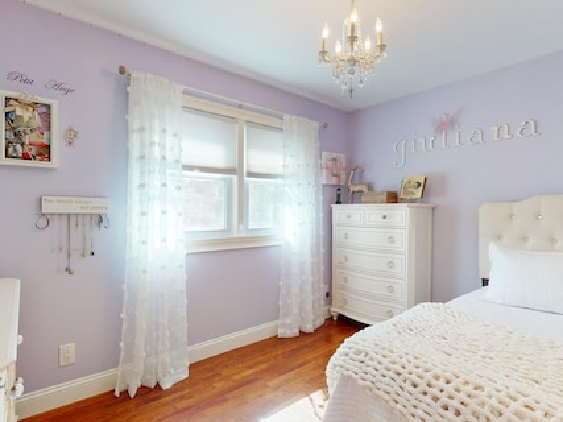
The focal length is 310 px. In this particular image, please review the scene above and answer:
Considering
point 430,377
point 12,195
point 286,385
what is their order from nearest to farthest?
point 430,377, point 12,195, point 286,385

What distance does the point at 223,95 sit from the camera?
8.54 feet

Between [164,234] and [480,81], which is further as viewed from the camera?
[480,81]

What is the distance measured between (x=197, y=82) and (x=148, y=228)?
3.92 feet

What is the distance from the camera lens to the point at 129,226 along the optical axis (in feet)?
6.87

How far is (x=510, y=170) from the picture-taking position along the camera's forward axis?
2.48 m

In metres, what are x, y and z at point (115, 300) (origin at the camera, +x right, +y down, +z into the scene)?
(-1.11, 0.60, 2.11)

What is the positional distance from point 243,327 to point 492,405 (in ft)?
7.04

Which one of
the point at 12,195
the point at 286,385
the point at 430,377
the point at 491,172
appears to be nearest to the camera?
the point at 430,377

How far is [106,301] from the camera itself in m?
2.08

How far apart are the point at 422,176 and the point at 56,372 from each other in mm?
3185

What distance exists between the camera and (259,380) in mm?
2217

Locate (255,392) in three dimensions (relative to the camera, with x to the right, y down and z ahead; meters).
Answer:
(-0.17, 1.20, 2.07)

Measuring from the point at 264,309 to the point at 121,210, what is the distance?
1.52 meters

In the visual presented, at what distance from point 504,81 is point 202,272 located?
9.47ft

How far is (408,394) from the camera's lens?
3.56 ft

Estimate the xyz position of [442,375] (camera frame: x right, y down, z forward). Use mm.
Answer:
(550, 562, 1063)

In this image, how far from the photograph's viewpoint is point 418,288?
2.77m

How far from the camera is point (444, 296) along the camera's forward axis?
2855 millimetres

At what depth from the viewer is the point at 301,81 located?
9.40 feet

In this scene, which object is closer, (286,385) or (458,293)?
(286,385)

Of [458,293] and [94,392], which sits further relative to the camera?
[458,293]

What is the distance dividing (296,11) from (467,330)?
6.40ft
